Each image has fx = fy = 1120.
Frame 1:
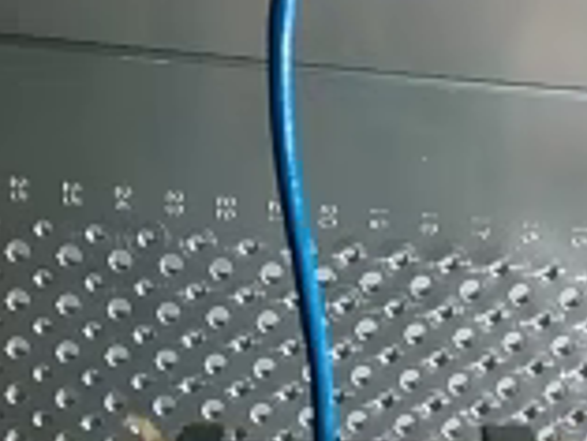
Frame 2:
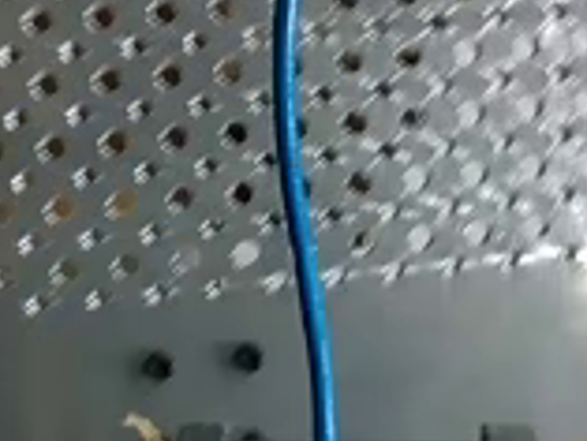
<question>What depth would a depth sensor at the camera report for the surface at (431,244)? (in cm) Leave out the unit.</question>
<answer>38.2</answer>
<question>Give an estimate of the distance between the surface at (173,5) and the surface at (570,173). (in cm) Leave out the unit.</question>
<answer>14.3</answer>
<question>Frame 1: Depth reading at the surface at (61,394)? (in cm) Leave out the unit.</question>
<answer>46.0</answer>
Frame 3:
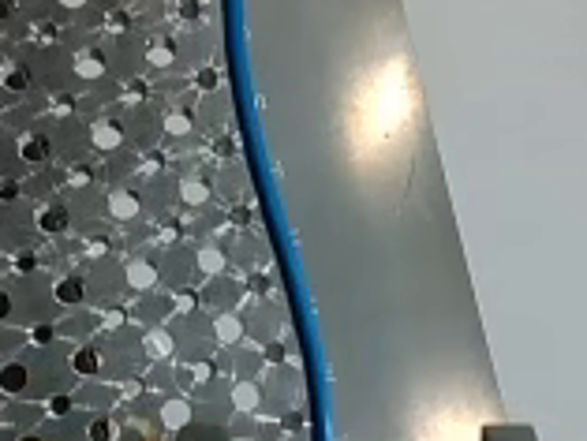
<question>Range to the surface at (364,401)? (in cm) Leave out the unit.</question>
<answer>31.3</answer>
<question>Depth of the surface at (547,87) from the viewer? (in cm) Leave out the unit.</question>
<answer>34.9</answer>
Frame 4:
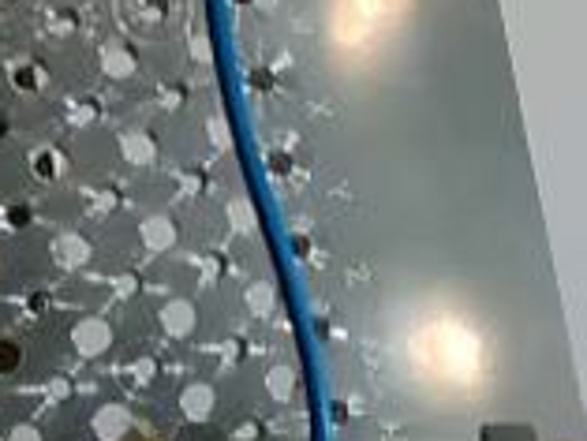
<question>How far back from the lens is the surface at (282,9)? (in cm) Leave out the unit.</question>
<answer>26.7</answer>
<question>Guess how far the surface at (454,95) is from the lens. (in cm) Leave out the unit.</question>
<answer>27.3</answer>
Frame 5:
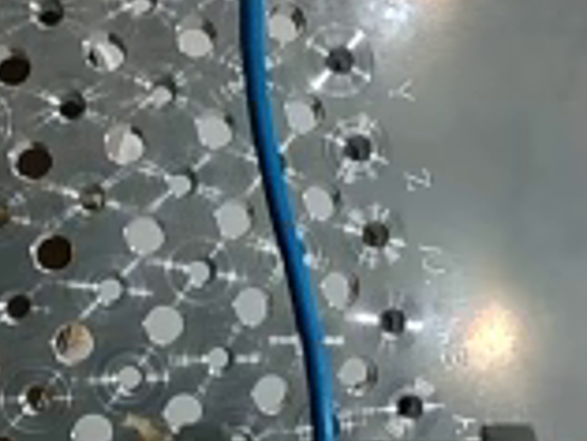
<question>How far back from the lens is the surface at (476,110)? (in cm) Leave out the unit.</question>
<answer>26.0</answer>
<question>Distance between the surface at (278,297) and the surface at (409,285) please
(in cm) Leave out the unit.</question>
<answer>3.0</answer>
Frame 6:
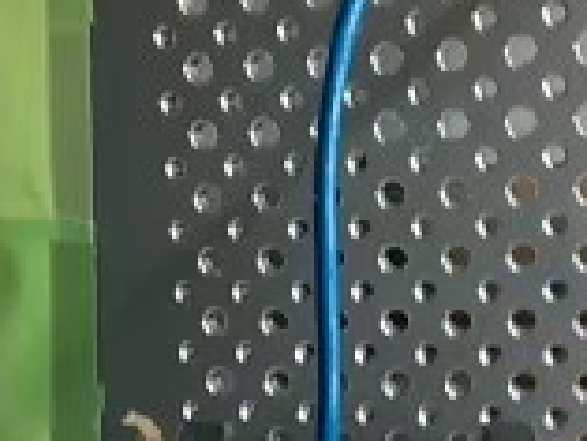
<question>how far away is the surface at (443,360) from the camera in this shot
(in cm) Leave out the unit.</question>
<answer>35.1</answer>
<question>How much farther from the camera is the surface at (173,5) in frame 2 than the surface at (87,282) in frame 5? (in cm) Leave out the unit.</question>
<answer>13.5</answer>
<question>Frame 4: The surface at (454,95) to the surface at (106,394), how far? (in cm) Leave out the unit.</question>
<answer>10.8</answer>
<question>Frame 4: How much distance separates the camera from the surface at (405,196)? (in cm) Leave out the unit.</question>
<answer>26.8</answer>
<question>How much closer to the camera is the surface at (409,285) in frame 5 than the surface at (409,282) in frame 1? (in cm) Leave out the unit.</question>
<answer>19.1</answer>
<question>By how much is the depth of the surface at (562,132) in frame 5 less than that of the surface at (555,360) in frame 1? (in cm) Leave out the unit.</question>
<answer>18.7</answer>
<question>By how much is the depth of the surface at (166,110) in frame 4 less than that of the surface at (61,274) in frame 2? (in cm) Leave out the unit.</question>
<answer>12.0</answer>
